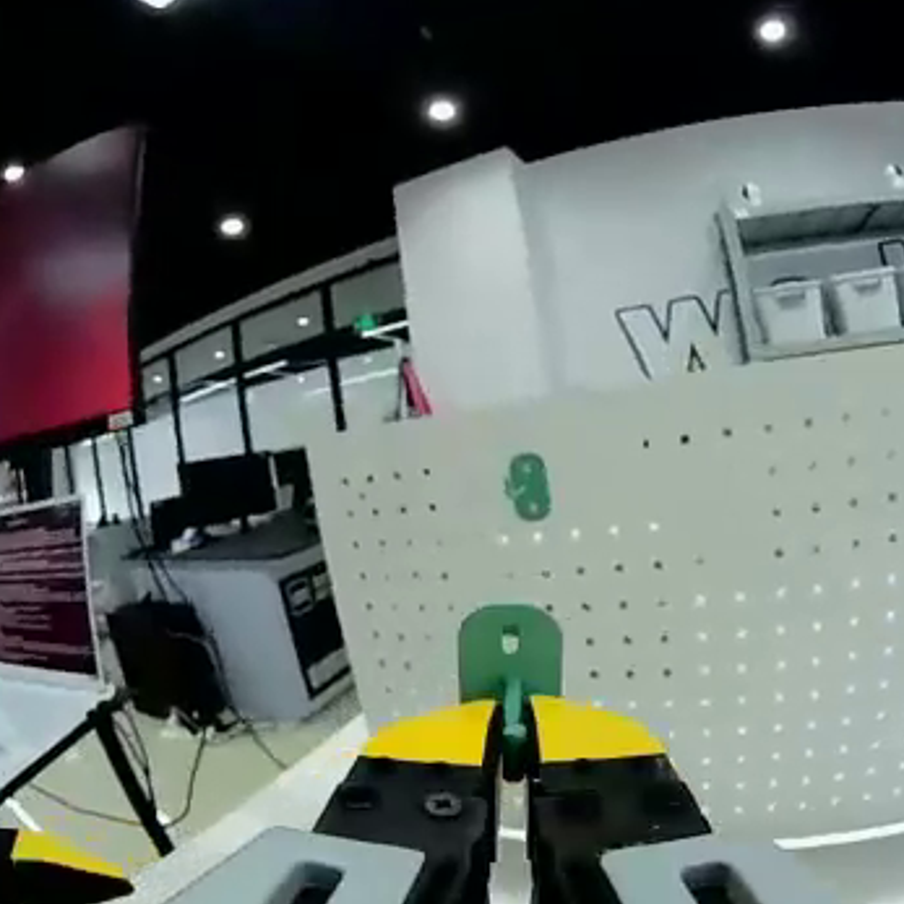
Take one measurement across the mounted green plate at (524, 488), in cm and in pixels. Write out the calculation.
Real size ≈ 4.5 cm
Opposite edges: (522, 454), (532, 521)
Size in the image = √((532 − 522)² + (521 − 454)²) = 68 px
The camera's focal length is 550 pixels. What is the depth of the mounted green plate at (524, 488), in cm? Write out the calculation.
Depth = focal length × real size ÷ size in the image = 550 × 4.5 ÷ 68 = 36.4 cm
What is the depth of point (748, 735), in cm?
32.0
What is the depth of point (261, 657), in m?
2.017
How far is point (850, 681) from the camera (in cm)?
29.2
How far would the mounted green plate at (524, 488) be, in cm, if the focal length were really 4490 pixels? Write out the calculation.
Depth = focal length × real size ÷ size in the image = 4490 × 4.5 ÷ 68 = 297.1 cm
